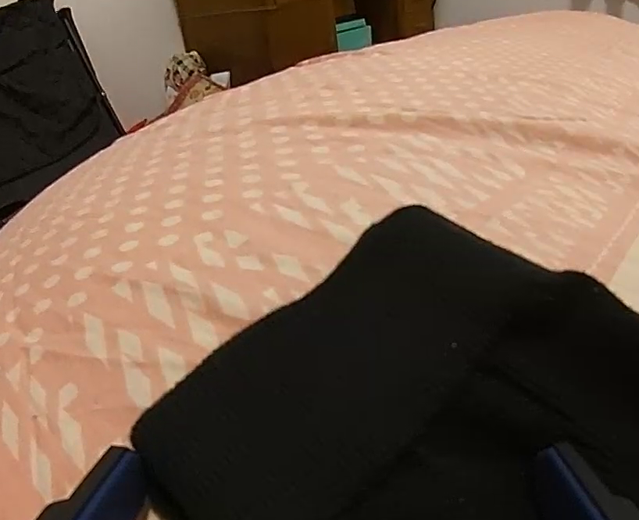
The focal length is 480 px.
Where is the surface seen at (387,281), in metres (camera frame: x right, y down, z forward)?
(0.019, 0.006, 0.131)

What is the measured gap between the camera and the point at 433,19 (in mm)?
2154

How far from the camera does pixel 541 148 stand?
0.888 ft

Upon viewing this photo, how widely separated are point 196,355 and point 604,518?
0.122m

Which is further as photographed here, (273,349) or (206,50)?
(206,50)

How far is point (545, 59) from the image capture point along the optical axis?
1.581 ft

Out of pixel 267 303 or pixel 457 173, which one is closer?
pixel 267 303

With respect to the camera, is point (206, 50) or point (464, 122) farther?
point (206, 50)

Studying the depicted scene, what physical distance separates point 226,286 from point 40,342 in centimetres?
7.9

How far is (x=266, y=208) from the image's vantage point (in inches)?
8.59

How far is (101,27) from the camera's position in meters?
1.534

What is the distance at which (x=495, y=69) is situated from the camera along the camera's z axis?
42.3 centimetres

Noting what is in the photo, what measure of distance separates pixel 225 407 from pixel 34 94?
5.200 ft

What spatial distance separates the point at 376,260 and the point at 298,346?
0.037 meters

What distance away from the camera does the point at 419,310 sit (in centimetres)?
12.3

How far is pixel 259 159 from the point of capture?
0.267 metres

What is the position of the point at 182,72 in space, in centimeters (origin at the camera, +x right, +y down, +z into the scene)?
(-54.8, -76.3, 177.1)
